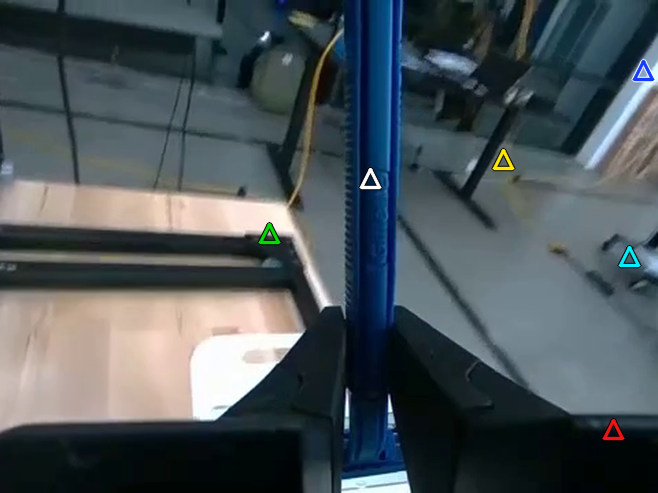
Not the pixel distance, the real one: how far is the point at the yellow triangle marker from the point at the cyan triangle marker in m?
1.44 m
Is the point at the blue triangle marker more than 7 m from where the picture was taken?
no
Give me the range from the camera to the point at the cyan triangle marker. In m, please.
2.94 m
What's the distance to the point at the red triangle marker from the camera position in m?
0.03 m
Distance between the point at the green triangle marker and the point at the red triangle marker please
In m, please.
0.52 m
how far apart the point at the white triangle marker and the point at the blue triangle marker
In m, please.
5.15 m
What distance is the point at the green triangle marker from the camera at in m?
0.54 m
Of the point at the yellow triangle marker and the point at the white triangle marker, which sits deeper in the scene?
the point at the yellow triangle marker
